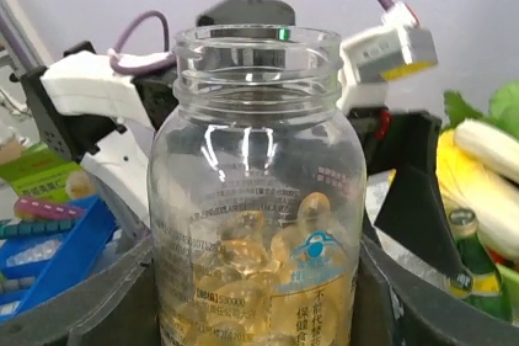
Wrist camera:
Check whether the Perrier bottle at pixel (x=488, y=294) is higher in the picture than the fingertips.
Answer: No.
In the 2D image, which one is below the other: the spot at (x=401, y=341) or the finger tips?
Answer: The spot at (x=401, y=341) appears below the finger tips in the 2D image.
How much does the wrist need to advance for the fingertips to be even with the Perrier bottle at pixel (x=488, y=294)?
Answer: Something like 14.0 centimetres.
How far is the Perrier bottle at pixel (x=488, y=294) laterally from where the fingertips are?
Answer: Estimate: 22.7 centimetres right.
